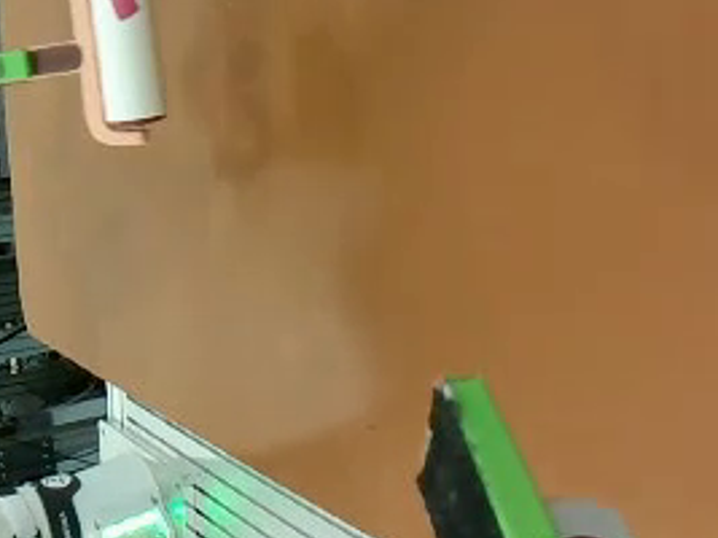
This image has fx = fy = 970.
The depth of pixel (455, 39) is 53.9 centimetres.
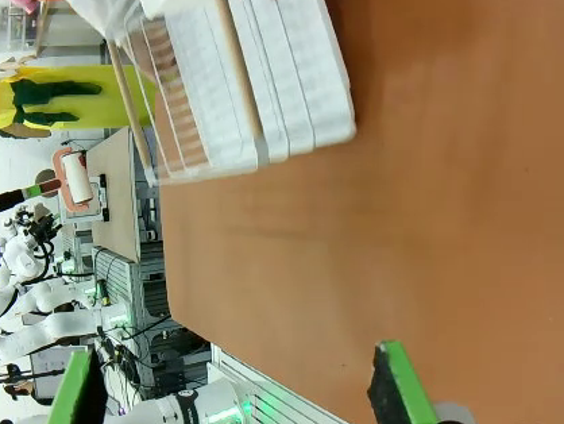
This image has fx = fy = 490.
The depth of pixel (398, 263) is 53.4 centimetres.
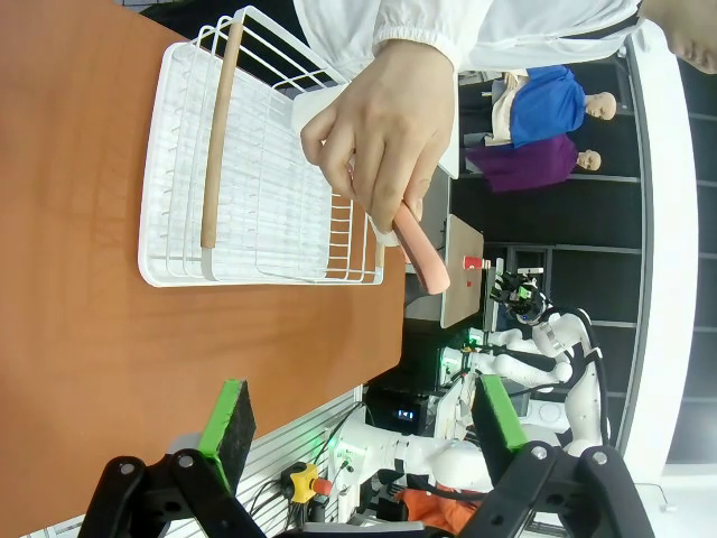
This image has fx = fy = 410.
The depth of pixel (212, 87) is 50.0 centimetres.
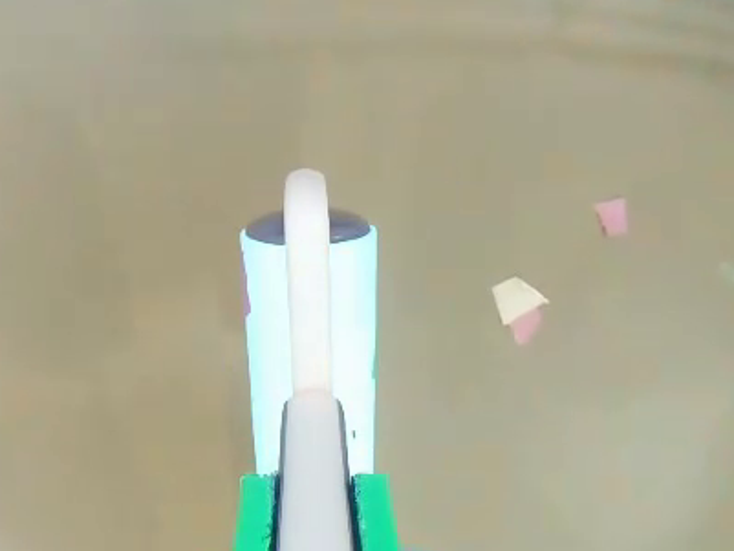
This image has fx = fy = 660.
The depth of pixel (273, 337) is 18.6 centimetres.
